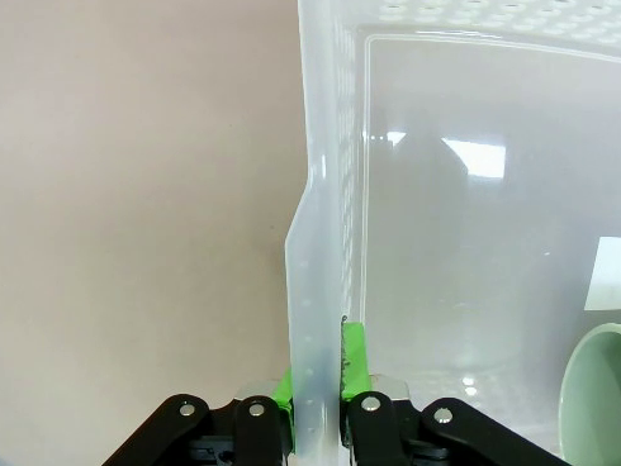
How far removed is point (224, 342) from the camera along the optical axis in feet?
0.846

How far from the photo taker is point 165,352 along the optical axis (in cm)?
27.2

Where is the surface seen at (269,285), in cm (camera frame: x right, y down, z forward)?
(-2.2, 2.8, 23.9)

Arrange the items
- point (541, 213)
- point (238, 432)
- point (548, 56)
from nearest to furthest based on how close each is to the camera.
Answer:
point (238, 432)
point (548, 56)
point (541, 213)

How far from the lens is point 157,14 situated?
8.14 inches

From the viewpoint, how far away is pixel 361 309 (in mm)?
231

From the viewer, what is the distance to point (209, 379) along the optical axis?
26.9cm

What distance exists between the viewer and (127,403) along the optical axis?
29.7 centimetres

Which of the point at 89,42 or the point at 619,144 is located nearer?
the point at 619,144

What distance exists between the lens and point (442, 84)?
0.190 metres

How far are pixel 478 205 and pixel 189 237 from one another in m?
0.149

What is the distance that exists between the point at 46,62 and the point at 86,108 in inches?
1.76

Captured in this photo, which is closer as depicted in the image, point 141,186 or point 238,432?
point 238,432

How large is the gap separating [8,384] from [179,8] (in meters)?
0.351

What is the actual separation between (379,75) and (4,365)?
1.240 ft

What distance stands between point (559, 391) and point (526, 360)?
0.113 ft

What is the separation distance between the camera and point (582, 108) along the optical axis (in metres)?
0.179

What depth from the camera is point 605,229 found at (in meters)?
0.197

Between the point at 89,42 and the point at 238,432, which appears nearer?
the point at 238,432

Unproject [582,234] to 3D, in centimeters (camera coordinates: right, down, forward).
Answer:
(13.5, 0.1, 20.1)

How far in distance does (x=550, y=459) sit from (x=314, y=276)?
7.1cm

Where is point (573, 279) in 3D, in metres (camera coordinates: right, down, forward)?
(0.135, 0.024, 0.209)

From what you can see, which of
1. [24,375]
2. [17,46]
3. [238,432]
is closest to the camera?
[238,432]
